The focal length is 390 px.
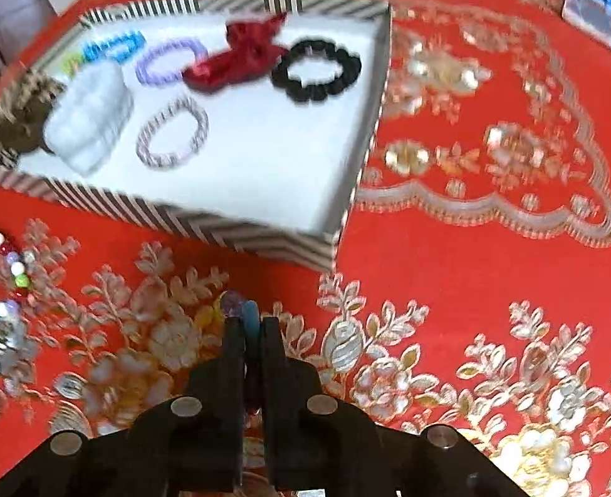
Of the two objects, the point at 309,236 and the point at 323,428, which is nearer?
the point at 323,428

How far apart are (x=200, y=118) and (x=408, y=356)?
204 millimetres

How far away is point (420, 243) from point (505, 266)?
0.168 ft

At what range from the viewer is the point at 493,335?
176mm

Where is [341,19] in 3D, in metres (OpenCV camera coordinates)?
(0.037, -0.191, 0.285)

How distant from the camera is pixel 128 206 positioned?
19.3 centimetres

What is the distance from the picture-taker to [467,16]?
12.68 inches

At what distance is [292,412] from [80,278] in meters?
0.177

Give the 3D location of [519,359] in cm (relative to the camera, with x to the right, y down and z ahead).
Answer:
(11.0, 5.6, 16.9)

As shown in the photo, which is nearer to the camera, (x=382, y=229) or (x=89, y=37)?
(x=382, y=229)

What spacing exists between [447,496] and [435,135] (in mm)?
227

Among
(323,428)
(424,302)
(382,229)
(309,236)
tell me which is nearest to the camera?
(323,428)

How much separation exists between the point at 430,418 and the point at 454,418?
1.2cm

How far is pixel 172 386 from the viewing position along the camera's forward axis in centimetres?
17.1

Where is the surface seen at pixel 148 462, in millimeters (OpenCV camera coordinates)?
(-27, 41, 60)

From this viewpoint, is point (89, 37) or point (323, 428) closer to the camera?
point (323, 428)

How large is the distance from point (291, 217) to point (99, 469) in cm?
16.7

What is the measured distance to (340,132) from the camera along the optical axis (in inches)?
9.47

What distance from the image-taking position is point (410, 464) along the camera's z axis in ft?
0.238

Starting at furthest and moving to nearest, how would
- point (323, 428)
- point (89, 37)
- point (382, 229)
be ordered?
point (89, 37), point (382, 229), point (323, 428)

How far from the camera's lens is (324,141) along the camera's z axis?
0.237m

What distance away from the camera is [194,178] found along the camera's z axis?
22.9 centimetres

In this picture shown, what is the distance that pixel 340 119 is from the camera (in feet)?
0.807
